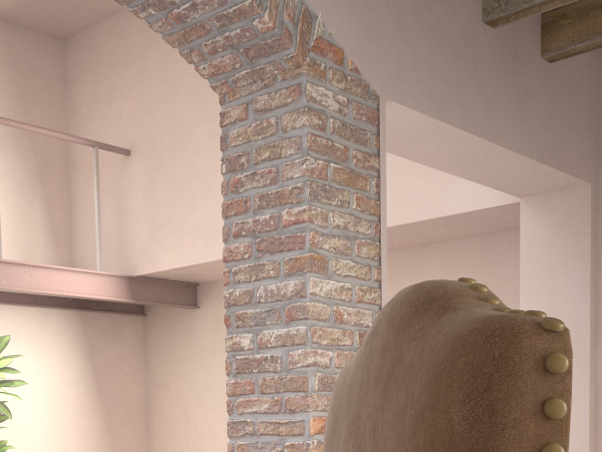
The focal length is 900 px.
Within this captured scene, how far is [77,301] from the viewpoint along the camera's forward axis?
7.65m

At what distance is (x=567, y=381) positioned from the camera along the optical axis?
675mm

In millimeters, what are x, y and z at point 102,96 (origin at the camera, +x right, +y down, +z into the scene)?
(-1599, -998, 7771)

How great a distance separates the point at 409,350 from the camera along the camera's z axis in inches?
31.0

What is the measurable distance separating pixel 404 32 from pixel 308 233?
38.3 inches

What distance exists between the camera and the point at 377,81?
3.52 metres

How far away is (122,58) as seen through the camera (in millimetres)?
7651

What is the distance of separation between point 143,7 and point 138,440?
543cm

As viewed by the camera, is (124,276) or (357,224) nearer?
(357,224)

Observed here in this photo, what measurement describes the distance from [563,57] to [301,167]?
75.9 inches

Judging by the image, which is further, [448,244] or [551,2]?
[448,244]

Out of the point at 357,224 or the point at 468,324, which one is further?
the point at 357,224

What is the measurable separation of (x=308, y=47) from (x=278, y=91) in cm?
16

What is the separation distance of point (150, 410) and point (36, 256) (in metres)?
1.65

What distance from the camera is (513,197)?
17.2 ft

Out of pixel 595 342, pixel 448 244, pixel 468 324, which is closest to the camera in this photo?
pixel 468 324

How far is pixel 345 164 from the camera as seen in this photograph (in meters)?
3.32

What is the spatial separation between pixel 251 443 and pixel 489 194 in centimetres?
268

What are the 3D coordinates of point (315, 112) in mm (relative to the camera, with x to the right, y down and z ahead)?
(44, -355, 3218)

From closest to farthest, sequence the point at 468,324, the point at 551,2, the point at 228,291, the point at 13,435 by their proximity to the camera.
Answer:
the point at 468,324
the point at 228,291
the point at 551,2
the point at 13,435

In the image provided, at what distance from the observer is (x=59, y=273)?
6.74m

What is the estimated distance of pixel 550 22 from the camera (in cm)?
456

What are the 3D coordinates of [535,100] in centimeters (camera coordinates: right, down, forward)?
(106, -53, 449)
